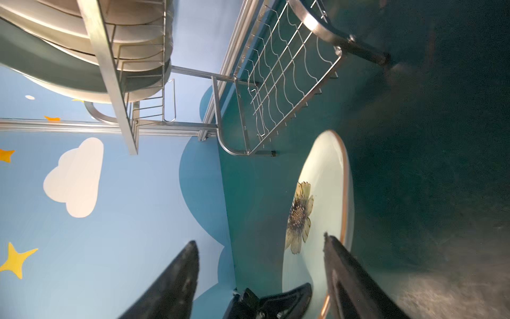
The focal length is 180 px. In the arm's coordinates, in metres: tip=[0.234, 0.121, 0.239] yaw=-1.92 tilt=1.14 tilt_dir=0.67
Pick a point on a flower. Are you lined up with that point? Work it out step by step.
Flower: at (298, 222)
Going straight down, the gripper lands at: (437, 202)
Gap right in the picture ≈ -0.093 m
Gap up in the picture ≈ -0.030 m
Picture right, in the arm's axes = (cos(yaw), sin(yaw)) = (cos(-1.92), sin(-1.92)) = (-0.342, -0.940)
Picture up, in the arm's axes = (-sin(yaw), cos(yaw)) = (0.940, -0.342)
Move = gap right × picture right + gap up × picture up = -0.093 × (-0.342, -0.940) + (-0.030) × (0.940, -0.342) = (0.004, 0.098) m
Goal = tip + move = (0.234, 0.121) + (0.004, 0.098) = (0.238, 0.219) m
Distance to move = √(0.004² + 0.098²) = 0.098 m
Lined up (within 0.02 m)? 0.098 ≥ 0.02, so no
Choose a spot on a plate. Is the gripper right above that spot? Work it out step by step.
Plate: at (321, 160)
Going straight down, the gripper lands at: (437, 202)
Gap right in the picture ≈ -0.052 m
Gap up in the picture ≈ 0.045 m
Picture right, in the arm's axes = (cos(yaw), sin(yaw)) = (cos(-1.92), sin(-1.92)) = (-0.342, -0.940)
Picture up, in the arm's axes = (-sin(yaw), cos(yaw)) = (0.940, -0.342)
Move = gap right × picture right + gap up × picture up = -0.052 × (-0.342, -0.940) + 0.045 × (0.940, -0.342) = (0.060, 0.033) m
Goal = tip + move = (0.234, 0.121) + (0.060, 0.033) = (0.294, 0.154) m
Distance to move = √(0.060² + 0.033²) = 0.068 m
Lined up (within 0.02 m)? 0.068 ≥ 0.02, so no
